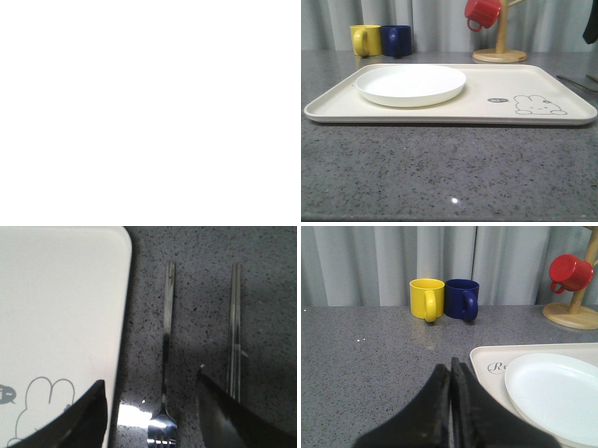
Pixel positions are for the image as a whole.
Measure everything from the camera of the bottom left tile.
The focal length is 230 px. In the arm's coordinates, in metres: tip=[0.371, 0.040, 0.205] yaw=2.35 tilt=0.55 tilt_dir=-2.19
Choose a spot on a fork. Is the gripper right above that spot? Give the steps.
Fork: pixel (166, 342)
Spot straight below the gripper: (162, 384)
Offset right in the image ~ 0.005 m
Offset up in the image ~ 0.039 m
Image right, in the arm's axes = (cos(yaw), sin(yaw)) = (cos(2.35), sin(2.35)) = (-0.703, 0.711)
Image up, in the arm's axes = (-sin(yaw), cos(yaw)) = (-0.711, -0.703)
Move = offset right * image right + offset up * image up = 0.005 * (-0.703, 0.711) + 0.039 * (-0.711, -0.703) = (-0.031, -0.024) m
Target = tip + move = (0.371, 0.040) + (-0.031, -0.024) = (0.340, 0.016) m
Distance to move = sqrt((-0.031)**2 + (-0.024)**2) = 0.039 m
Lined up (within 0.02 m)? 0.039 >= 0.02, so no
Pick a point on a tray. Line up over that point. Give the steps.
Tray: pixel (60, 309)
Spot straight below the gripper: (162, 384)
Offset right in the image ~ -0.099 m
Offset up in the image ~ 0.075 m
Image right, in the arm's axes = (cos(yaw), sin(yaw)) = (cos(2.35), sin(2.35)) = (-0.703, 0.711)
Image up, in the arm's axes = (-sin(yaw), cos(yaw)) = (-0.711, -0.703)
Move = offset right * image right + offset up * image up = -0.099 * (-0.703, 0.711) + 0.075 * (-0.711, -0.703) = (0.016, -0.123) m
Target = tip + move = (0.371, 0.040) + (0.016, -0.123) = (0.387, -0.083) m
Distance to move = sqrt(0.016**2 + (-0.123)**2) = 0.124 m
Lined up before moving (within 0.02 m)? 0.124 >= 0.02, so no
